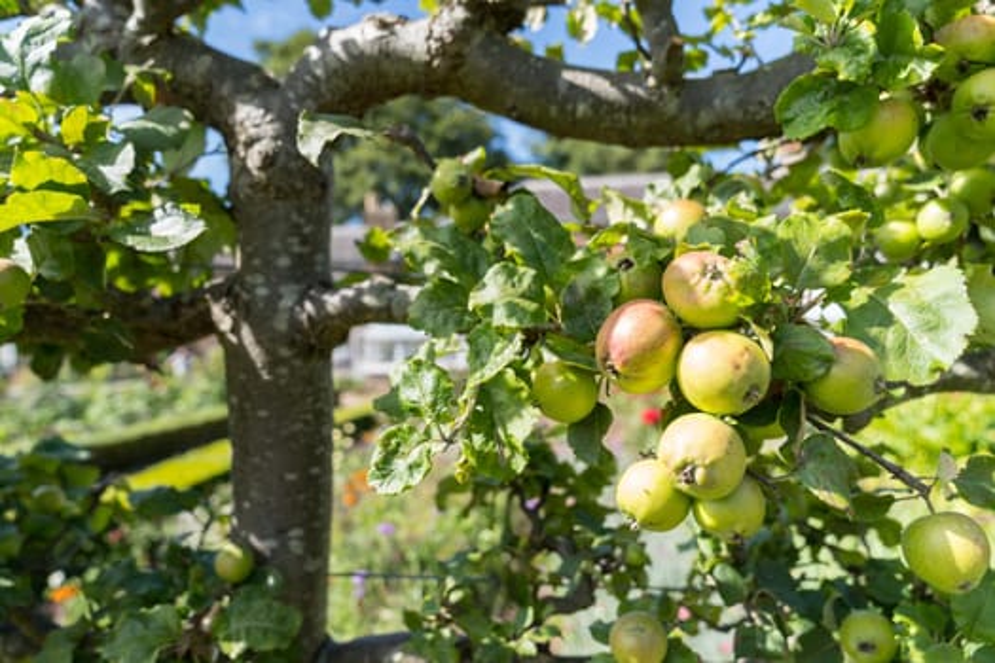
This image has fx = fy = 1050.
**check: width of the green leaf at x=914, y=322 < 5.5 centimeters? Return a boolean.**
False

**Tell which is farther away: the thin twig at x=874, y=457 or the tree trunk.**
tree trunk

**For a 4 centimeters opening, is the thick tree branch at x=533, y=84 narrow enough? Return a boolean.**
False

**the ripe apple at x=723, y=372 broader than 3 centimeters
Return a boolean.**
True

**For a two-finger grasp, how wide is the tree trunk in centimeters? Digits only.**
11.2

